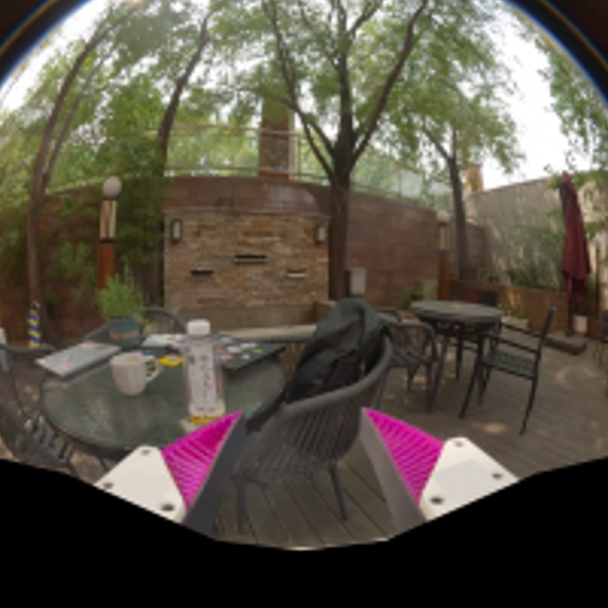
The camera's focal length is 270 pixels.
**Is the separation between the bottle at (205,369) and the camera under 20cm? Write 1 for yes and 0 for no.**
0

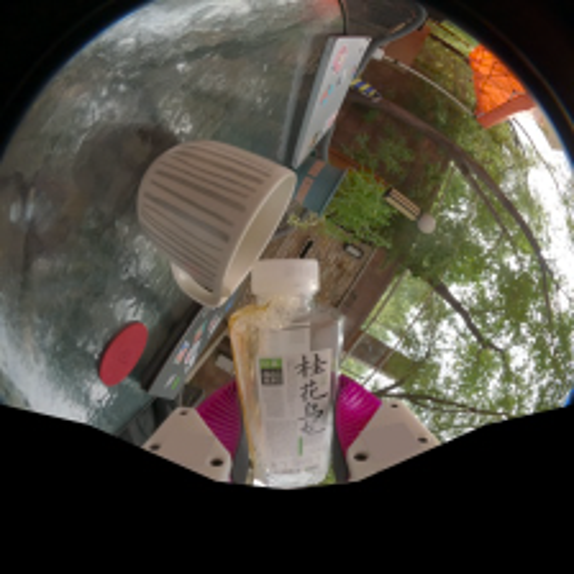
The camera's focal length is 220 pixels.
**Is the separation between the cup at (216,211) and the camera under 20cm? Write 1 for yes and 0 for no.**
1

